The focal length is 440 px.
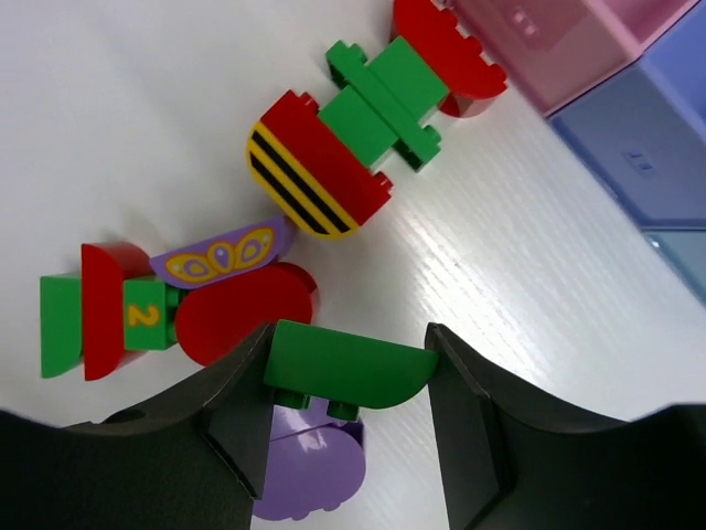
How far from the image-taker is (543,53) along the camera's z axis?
17.5cm

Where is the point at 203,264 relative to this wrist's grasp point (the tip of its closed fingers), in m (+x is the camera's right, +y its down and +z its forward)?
(-0.066, -0.024, 0.041)

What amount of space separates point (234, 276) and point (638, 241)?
0.198 metres

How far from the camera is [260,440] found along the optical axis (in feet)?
0.379

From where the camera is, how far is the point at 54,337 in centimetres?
19.4

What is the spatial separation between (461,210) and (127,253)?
0.164 m

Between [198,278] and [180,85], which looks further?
[180,85]

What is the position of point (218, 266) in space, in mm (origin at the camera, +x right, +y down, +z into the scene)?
(-62, -2, 190)

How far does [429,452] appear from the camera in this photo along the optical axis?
228 millimetres

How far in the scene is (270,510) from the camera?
0.201 meters

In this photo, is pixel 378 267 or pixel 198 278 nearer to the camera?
pixel 198 278

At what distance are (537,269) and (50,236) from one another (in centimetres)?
25.0

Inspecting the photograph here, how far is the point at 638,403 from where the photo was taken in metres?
0.224

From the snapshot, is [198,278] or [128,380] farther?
[128,380]

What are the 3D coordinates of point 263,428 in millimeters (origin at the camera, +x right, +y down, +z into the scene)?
(-27, 43, 118)

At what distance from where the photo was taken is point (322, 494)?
19.9 centimetres

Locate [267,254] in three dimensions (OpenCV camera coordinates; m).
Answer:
(-0.041, -0.007, 0.189)

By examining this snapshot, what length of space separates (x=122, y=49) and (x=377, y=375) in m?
0.206

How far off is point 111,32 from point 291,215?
0.134 m

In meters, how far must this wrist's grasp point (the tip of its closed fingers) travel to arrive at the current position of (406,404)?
0.095

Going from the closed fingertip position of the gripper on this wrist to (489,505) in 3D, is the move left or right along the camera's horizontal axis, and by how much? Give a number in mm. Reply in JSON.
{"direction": "right", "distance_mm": 26}

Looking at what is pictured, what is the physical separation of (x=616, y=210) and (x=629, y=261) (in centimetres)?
2.7

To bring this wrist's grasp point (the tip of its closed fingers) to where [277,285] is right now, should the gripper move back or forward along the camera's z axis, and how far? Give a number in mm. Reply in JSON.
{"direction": "forward", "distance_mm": 42}

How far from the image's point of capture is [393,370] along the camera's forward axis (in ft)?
0.392

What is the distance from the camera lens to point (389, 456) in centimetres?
22.9
